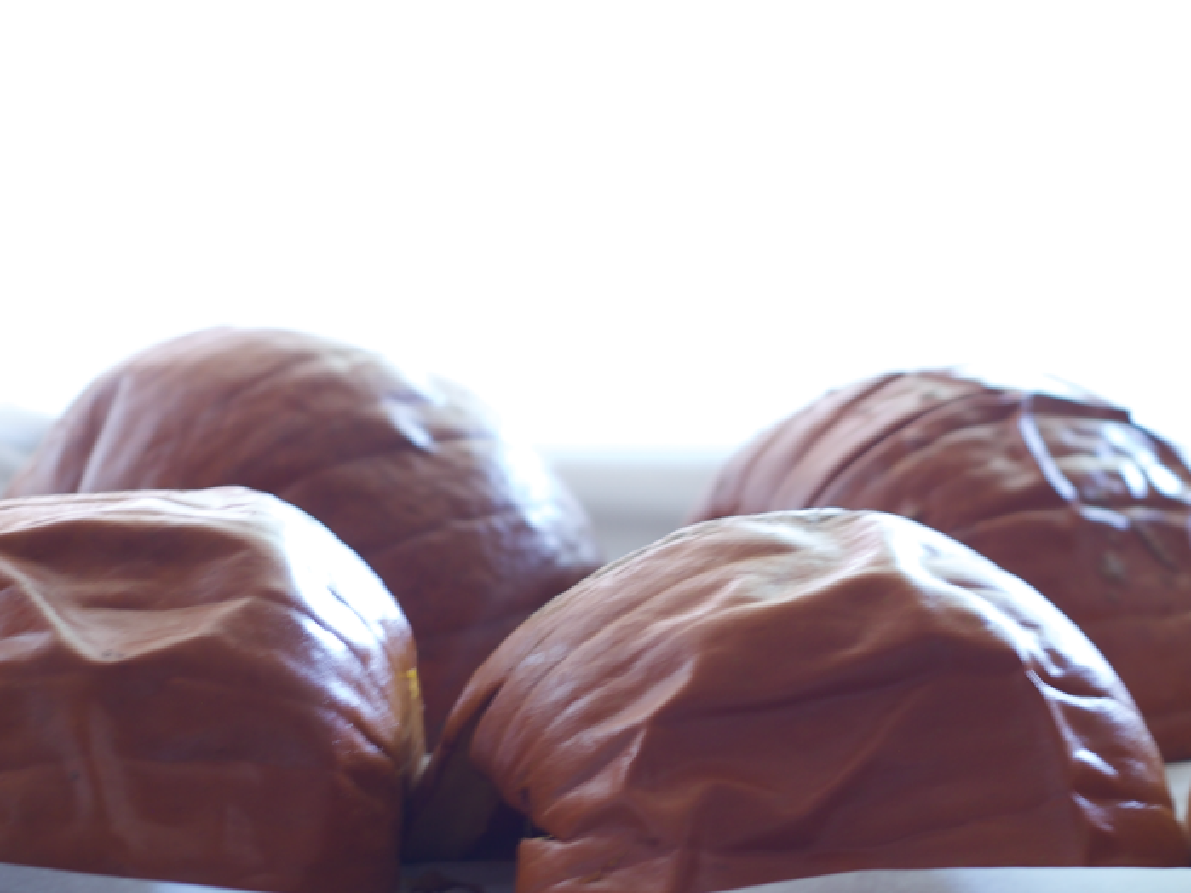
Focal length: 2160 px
depth of the baked pumpkin at pixel 806,720:
46.4 cm.
the spot at pixel 96,783 range from camera:
45.9 cm.
Distance (the baked pumpkin at pixel 806,720, the spot at pixel 856,645):
2.0 cm.
the spot at pixel 334,634 camera distance:
49.8 cm.
the spot at pixel 874,626 ↔ the spot at pixel 96,783 distance:
17.0 cm.
measured depth of the spot at pixel 856,645:
46.7 cm.
